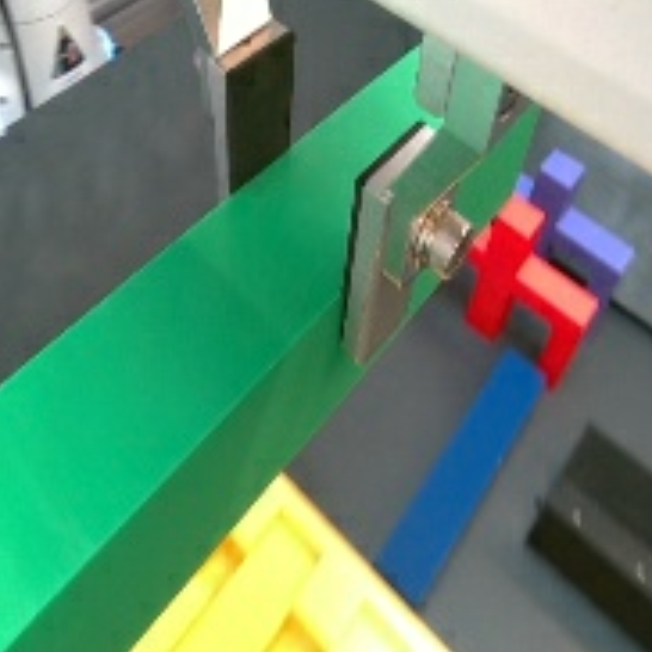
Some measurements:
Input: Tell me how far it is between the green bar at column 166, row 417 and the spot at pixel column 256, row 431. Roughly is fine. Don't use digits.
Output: Twenty-six millimetres
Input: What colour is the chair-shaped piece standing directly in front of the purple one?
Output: red
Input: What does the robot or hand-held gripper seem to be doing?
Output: gripping a long green bar
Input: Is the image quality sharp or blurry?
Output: blurry
